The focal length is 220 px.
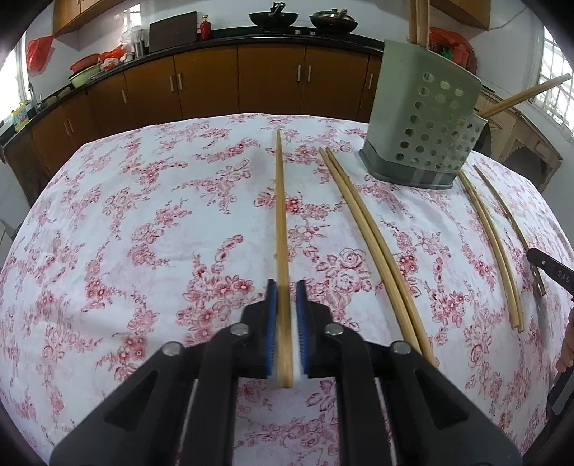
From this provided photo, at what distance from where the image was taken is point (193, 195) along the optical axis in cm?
18.2

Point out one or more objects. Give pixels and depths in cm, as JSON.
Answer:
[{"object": "floral tablecloth", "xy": [126, 215], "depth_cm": 16.4}]

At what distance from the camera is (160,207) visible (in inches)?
6.75

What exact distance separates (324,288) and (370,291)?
0.103 ft

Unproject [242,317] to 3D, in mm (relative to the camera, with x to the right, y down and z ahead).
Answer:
(-19, 36, 91)

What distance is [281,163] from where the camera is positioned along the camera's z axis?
21.8 centimetres

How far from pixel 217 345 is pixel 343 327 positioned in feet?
0.160

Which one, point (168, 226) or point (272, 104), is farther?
point (272, 104)

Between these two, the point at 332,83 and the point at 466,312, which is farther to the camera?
the point at 332,83

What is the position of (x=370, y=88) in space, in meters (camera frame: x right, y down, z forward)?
(0.525, -0.913, 1.087)

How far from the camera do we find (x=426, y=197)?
20.5 centimetres

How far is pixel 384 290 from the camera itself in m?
0.135

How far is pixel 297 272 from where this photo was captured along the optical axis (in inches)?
5.56

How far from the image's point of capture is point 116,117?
3.424 feet

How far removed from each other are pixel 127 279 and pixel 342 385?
0.492ft

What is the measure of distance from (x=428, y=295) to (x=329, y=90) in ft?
4.444

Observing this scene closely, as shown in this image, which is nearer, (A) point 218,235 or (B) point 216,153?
(A) point 218,235

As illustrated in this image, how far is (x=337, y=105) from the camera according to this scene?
1.203 meters
